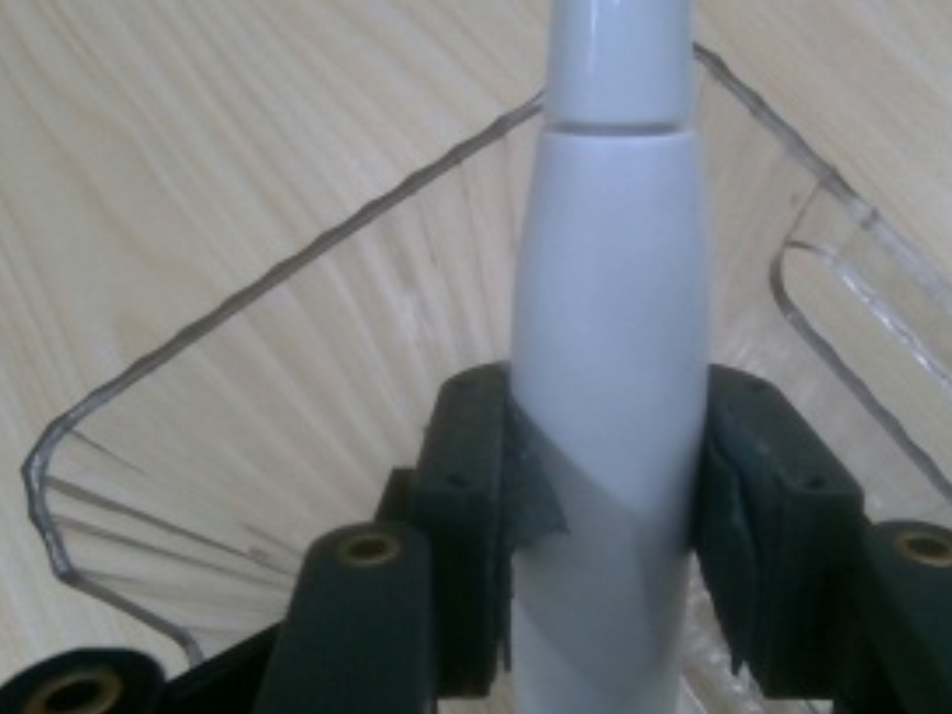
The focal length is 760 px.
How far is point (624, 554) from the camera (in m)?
0.090
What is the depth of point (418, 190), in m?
0.221
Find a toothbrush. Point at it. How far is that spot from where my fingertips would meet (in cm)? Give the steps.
Where the fingertips would meet: pixel (590, 418), depth ≈ 11.2 cm
Toothbrush: pixel (610, 264), depth ≈ 8.0 cm
Ahead = object depth − fingertip depth = 8.0 − 11.2 = -3.2 cm
Right of the fingertips ≈ 0.0 cm
Down from the fingertips ≈ -1.8 cm
Straight-line distance = √(ahead² + right² + down²) = √((-3.2)² + 0.0² + (-1.8)²) = 3.7 cm
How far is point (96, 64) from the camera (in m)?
0.240
